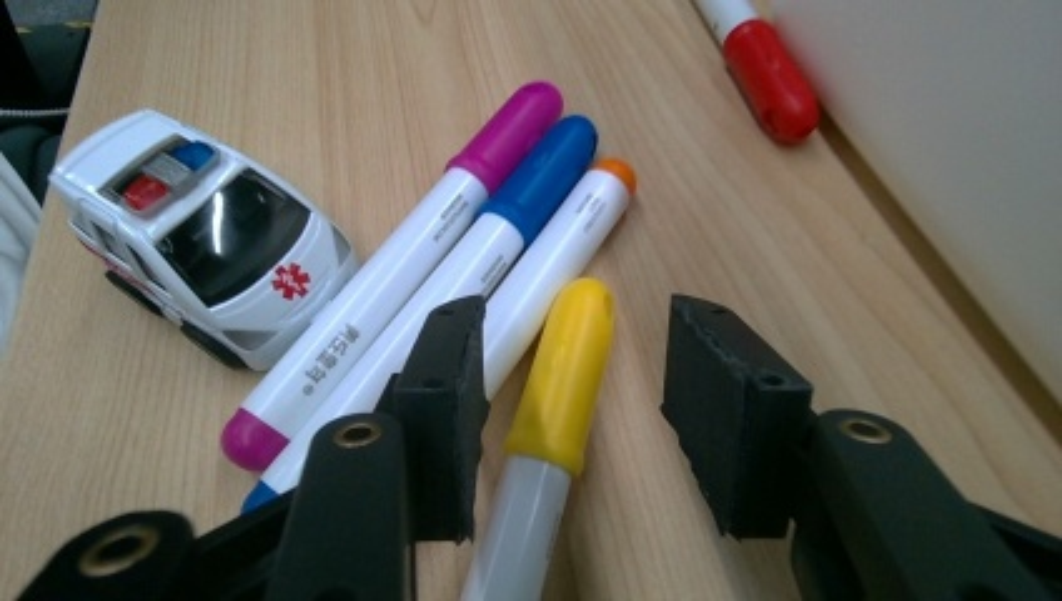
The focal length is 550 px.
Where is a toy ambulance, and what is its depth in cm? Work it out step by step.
Pixel: (224, 251)
Edge pixels: (80, 146), (311, 314)
Size in the image = sqrt((311 - 80)^2 + (314 - 146)^2) = 286 px
True size: about 6.1 cm
Depth = focal length * true size / size in the image = 550 * 6.1 / 286 = 11.7 cm
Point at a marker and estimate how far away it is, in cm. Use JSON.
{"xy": [326, 351], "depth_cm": 12.2}
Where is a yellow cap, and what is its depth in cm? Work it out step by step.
Pixel: (554, 411)
Edge pixels: (535, 360), (599, 382)
Size in the image = sqrt((599 - 535)^2 + (382 - 360)^2) = 68 px
True size: about 1.5 cm
Depth = focal length * true size / size in the image = 550 * 1.5 / 68 = 12.1 cm
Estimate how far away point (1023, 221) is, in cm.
12.0
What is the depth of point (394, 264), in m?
0.134
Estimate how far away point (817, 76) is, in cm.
17.1
